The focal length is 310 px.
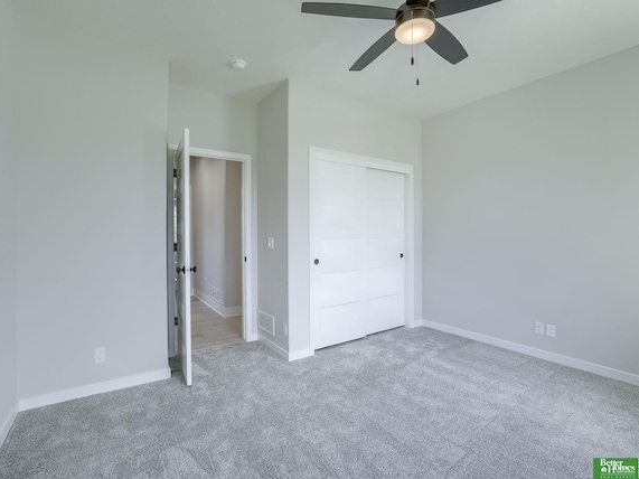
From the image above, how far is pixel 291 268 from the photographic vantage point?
3190mm

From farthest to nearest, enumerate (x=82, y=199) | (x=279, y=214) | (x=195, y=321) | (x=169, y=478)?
1. (x=195, y=321)
2. (x=279, y=214)
3. (x=82, y=199)
4. (x=169, y=478)

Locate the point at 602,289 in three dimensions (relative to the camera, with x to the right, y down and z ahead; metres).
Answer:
(2.54, 0.45, 2.86)

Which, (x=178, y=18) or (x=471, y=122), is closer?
(x=178, y=18)

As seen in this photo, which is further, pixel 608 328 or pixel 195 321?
pixel 195 321

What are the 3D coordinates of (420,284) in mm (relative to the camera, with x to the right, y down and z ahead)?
(1400, 631, 4398)

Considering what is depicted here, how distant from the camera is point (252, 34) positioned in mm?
2466

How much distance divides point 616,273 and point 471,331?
1521 mm

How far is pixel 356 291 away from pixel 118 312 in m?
2.42

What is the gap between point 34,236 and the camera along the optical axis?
2.25m

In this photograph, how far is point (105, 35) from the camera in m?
2.45

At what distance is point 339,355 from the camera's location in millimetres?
3294

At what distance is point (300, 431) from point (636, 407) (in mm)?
2442

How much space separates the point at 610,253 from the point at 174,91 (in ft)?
14.5

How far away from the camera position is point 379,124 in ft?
12.9

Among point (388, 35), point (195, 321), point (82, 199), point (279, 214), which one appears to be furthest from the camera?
point (195, 321)

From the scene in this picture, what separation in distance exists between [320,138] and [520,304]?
279cm

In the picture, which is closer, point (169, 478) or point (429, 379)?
point (169, 478)

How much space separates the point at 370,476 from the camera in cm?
164

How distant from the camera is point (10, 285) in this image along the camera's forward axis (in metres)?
2.10

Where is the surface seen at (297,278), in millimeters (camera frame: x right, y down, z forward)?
(-232, 396, 3224)

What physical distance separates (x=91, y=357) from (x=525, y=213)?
4.24 meters

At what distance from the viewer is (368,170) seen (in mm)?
3924
